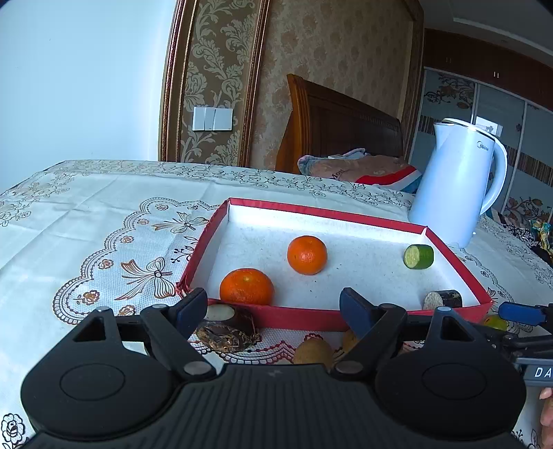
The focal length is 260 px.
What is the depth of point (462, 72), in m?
2.295
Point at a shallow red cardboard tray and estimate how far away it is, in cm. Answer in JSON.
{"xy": [300, 318], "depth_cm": 19.1}
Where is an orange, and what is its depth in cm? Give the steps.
Location: (306, 251)
Edge pixels: (287, 255), (327, 255)
Span in pixels = 327 - 287 = 40 px
Physical span ≈ 4.2 cm
Distance = focal length * physical span / span in pixels = 260 * 4.2 / 40 = 27.3 cm
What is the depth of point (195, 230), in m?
0.323
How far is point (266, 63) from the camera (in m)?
1.002
